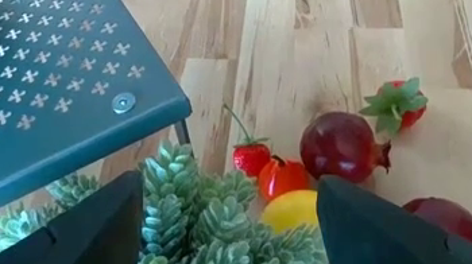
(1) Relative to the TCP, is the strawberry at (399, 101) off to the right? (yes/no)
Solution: Yes.
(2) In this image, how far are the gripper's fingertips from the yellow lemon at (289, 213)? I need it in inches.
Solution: 6.2 inches.
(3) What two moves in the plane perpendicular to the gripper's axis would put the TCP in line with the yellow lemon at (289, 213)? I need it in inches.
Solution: Right by 1.8 inches; down by 3.2 inches.
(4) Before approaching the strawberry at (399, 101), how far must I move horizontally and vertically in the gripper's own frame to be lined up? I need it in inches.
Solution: Right by 5.2 inches; down by 1.2 inches.
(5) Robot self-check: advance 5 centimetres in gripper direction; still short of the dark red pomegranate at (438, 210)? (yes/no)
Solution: Yes.
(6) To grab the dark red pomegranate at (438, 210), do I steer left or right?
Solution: Right.
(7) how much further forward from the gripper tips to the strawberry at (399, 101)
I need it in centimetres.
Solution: 19.2 centimetres.
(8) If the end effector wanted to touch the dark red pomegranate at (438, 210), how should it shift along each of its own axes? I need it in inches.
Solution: Right by 4.9 inches; down by 2.8 inches; forward by 4.4 inches.
